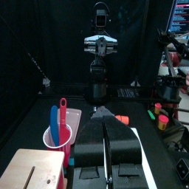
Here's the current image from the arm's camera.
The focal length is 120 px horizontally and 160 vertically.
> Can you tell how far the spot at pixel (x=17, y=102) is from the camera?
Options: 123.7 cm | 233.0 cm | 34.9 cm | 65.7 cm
65.7 cm
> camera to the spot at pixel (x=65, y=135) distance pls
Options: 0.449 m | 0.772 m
0.449 m
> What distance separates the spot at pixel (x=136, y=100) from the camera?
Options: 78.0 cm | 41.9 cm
78.0 cm
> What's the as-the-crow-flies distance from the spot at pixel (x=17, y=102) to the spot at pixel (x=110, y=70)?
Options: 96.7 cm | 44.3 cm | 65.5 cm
65.5 cm
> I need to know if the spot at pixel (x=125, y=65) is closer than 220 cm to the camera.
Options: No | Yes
Yes
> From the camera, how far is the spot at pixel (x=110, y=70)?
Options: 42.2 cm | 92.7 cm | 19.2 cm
92.7 cm
